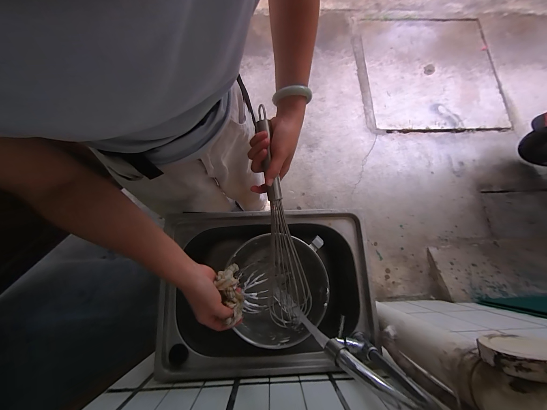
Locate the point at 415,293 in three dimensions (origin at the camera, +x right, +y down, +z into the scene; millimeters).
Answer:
(809, 509, 1331)

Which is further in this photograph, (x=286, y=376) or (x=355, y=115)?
(x=355, y=115)

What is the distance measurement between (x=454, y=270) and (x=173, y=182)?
1.52 m

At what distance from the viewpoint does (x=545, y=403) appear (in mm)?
221

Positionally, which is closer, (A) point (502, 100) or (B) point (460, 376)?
(B) point (460, 376)

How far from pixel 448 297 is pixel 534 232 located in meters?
0.77

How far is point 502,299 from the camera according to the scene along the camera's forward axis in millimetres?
1189

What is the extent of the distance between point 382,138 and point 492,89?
101.5 cm

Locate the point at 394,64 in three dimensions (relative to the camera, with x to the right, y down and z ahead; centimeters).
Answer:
(90.2, -104.9, 173.7)

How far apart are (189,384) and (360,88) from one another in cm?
187.1

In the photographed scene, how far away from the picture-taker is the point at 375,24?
6.250ft

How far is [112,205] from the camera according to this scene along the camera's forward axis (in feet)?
1.04

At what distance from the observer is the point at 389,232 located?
1.40 meters

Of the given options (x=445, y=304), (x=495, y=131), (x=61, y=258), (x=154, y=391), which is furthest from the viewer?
(x=495, y=131)

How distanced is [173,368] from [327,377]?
32.5cm

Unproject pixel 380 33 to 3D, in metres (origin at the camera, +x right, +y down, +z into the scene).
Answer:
(0.866, -1.390, 1.889)

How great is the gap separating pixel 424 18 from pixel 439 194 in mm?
1591

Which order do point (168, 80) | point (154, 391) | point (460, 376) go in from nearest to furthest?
point (168, 80)
point (460, 376)
point (154, 391)

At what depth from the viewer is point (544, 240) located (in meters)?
1.41

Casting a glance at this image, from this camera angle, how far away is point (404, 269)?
135.3 centimetres

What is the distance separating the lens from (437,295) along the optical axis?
51.62 inches

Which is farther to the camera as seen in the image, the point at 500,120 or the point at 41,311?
the point at 500,120

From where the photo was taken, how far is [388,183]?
1.46m
